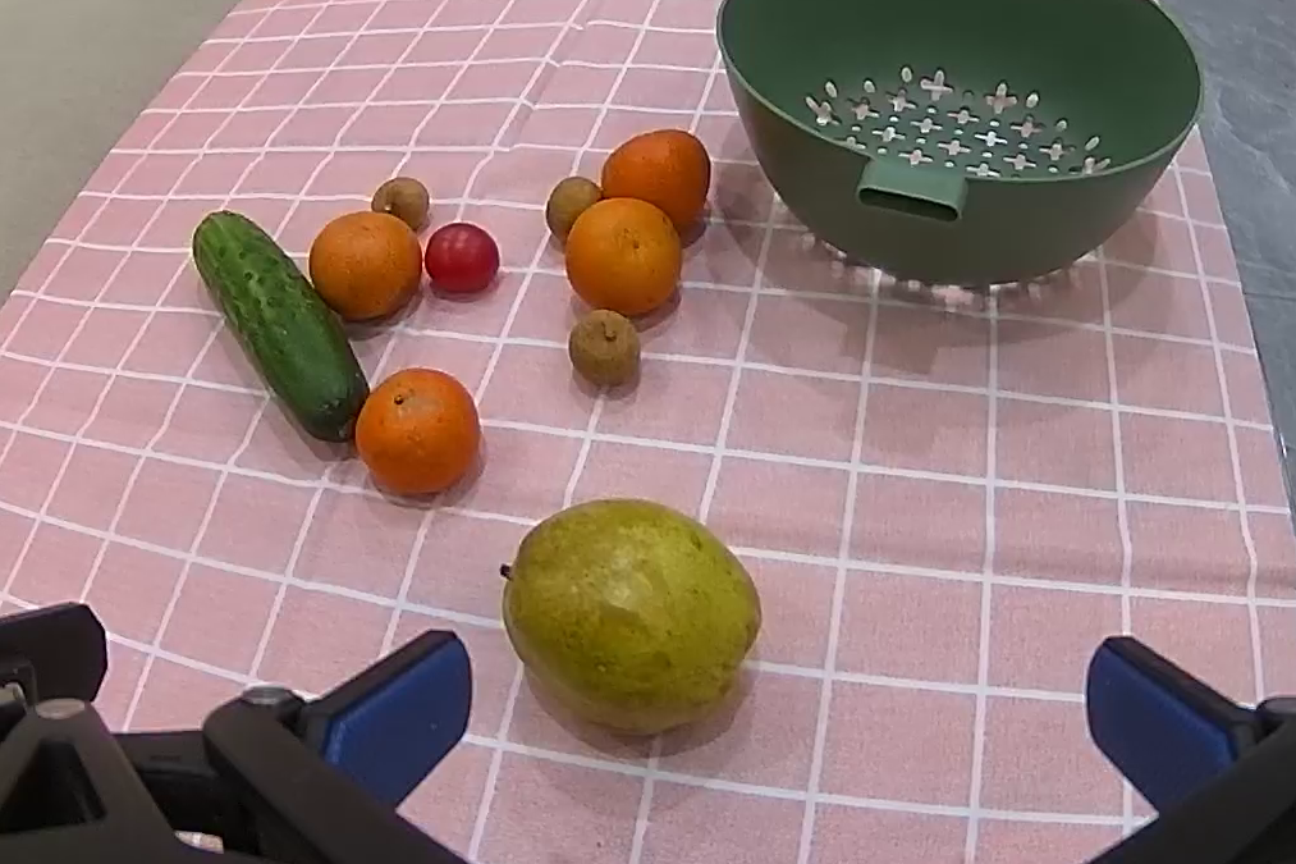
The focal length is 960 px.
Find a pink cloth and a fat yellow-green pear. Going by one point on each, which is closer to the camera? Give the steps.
Pink cloth: pixel (925, 476), depth ≈ 32.6 cm
Fat yellow-green pear: pixel (631, 613), depth ≈ 23.3 cm
Compare the depths: 23.3 < 32.6
Closer to the camera: fat yellow-green pear
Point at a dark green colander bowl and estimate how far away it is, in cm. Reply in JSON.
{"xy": [1053, 3], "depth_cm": 41.1}
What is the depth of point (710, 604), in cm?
24.3
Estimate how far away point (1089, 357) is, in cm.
35.7
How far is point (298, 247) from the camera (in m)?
0.400
